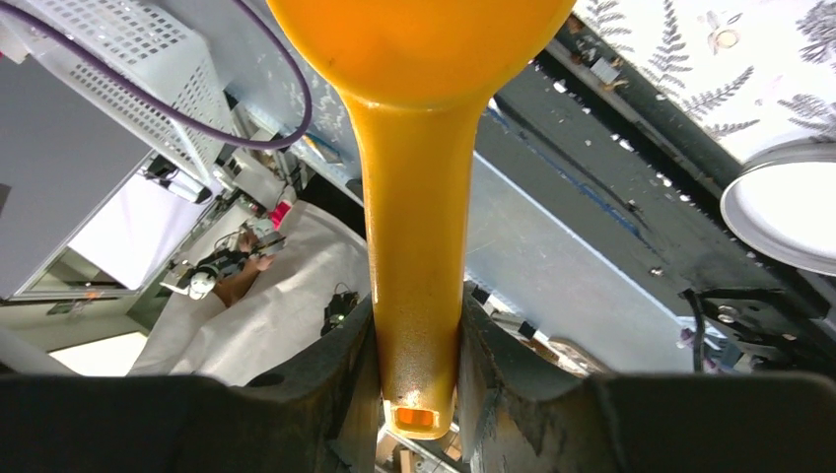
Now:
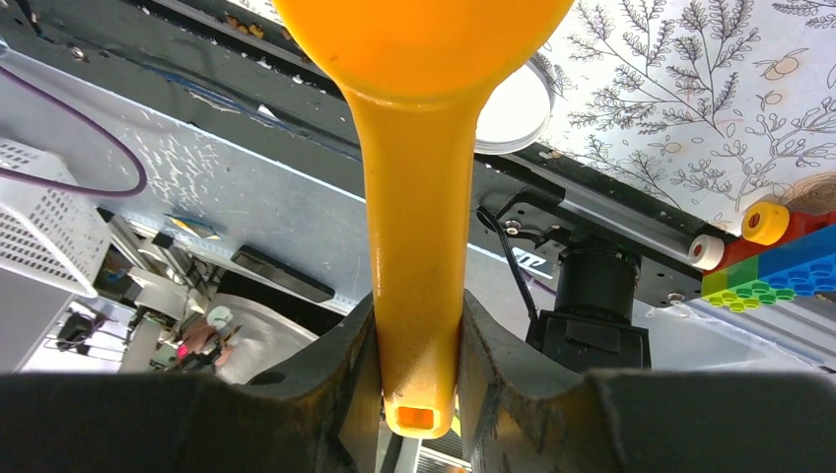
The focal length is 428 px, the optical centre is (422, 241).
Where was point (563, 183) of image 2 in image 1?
[833, 301]
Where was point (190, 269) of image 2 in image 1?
[294, 170]
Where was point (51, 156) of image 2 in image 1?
[198, 37]
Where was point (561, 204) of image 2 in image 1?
[815, 320]
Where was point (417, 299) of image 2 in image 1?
moved
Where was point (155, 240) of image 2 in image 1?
[272, 141]
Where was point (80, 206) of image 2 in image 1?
[212, 93]
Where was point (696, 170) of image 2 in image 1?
out of view
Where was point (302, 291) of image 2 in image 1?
hidden
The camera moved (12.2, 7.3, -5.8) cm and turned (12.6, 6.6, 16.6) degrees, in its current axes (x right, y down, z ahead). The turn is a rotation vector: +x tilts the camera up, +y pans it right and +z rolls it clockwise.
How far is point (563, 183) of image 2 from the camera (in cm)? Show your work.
Match in image 1: (833, 301)
Lens distortion: small
With the camera's turn undone = (833, 301) rotated by (-12.6, -6.6, -16.6) degrees = (769, 282)
Disparity in x = 769 - 563 = 206 px
Pixels from centre = 769 - 422 = 347 px
Depth = (focal length × move right - pixels from centre × move ahead) / disparity = (428 × 12.2 - 347 × (-5.8)) / 206 = (5221.6 - (-2012.6)) / 206 = 7234.2 / 206 = 35.1 cm
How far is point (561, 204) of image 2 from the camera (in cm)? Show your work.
Match in image 1: (815, 320)
Lens distortion: small
With the camera's turn undone = (815, 320) rotated by (-12.6, -6.6, -16.6) degrees = (763, 303)
Disparity in x = 763 - 561 = 202 px
Pixels from centre = 763 - 422 = 341 px
Depth = (focal length × move right - pixels from centre × move ahead) / disparity = (428 × 12.2 - 341 × (-5.8)) / 202 = (5221.6 - (-1977.8)) / 202 = 7199.4 / 202 = 35.6 cm
